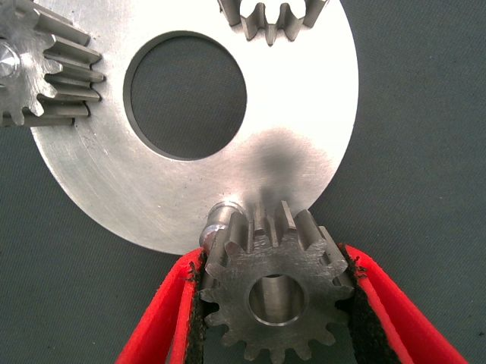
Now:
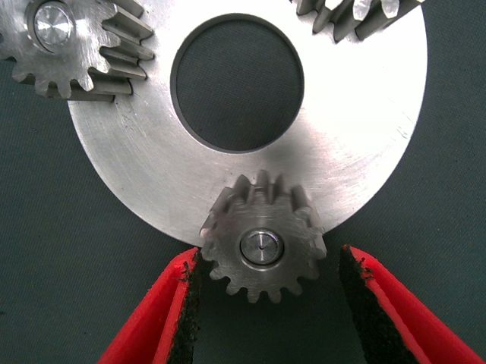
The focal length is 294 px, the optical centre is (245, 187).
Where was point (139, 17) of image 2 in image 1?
[86, 44]
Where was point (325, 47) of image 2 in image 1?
[261, 51]
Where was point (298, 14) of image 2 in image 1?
[230, 25]
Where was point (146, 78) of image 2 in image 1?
[100, 99]
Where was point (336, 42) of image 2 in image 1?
[269, 45]
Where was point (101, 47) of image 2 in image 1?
[46, 74]
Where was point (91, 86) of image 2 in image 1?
[42, 111]
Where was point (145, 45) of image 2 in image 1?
[96, 69]
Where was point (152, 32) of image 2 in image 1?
[100, 57]
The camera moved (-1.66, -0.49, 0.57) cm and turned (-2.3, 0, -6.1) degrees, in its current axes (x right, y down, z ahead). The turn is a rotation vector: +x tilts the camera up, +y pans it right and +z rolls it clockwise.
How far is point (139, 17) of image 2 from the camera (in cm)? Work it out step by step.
Same point in image 1: (86, 44)
Lens distortion: small
Without the rotation = (86, 44) rotated by (2.3, 0, 6.1) degrees = (100, 13)
Parallax in x = 100 - 139 = -39 px
Pixels from centre = 100 - 245 = -145 px
Depth = (focal length · move right - pixels from centre · move ahead) / parallax = (294 · (-1.66) - (-145) · 0.57) / (-39) = (-488.04 - (-82.65)) / (-39) = -405.39 / (-39) = 10.4 cm
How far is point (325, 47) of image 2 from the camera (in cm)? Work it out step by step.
Same point in image 1: (261, 51)
Lens distortion: small
Without the rotation = (261, 51) rotated by (2.3, 0, 6.1) degrees = (277, 39)
Parallax in x = 277 - 325 = -48 px
Pixels from centre = 277 - 245 = 32 px
Depth = (focal length · move right - pixels from centre · move ahead) / parallax = (294 · (-1.66) - 32 · 0.57) / (-48) = (-488.04 - 18.24) / (-48) = -506.28 / (-48) = 10.5 cm
